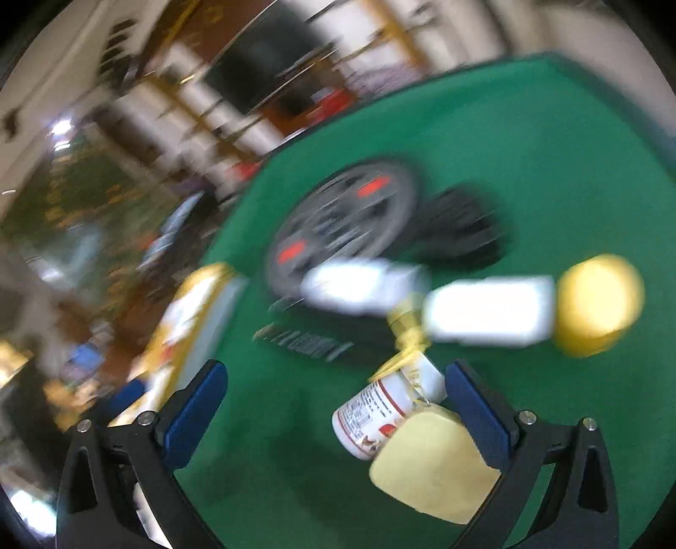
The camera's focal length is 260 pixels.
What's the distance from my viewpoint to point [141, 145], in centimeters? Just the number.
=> 241.7
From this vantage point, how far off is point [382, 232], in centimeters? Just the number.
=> 23.0
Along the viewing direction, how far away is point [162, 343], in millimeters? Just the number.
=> 386
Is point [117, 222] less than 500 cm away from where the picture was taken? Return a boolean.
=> true
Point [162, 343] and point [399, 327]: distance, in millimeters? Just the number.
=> 434
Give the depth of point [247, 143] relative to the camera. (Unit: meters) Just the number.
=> 2.502
